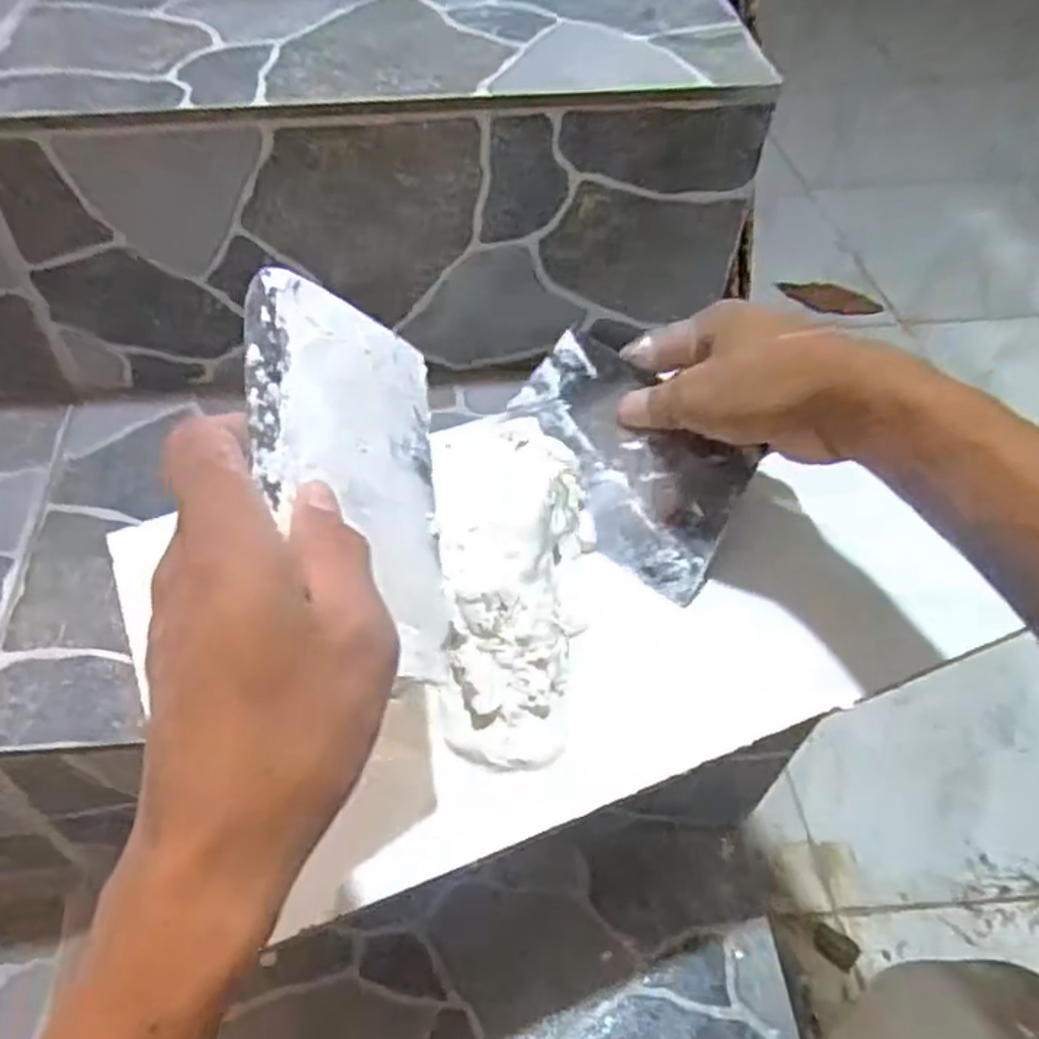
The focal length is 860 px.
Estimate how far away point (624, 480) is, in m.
0.444
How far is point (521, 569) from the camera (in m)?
0.377
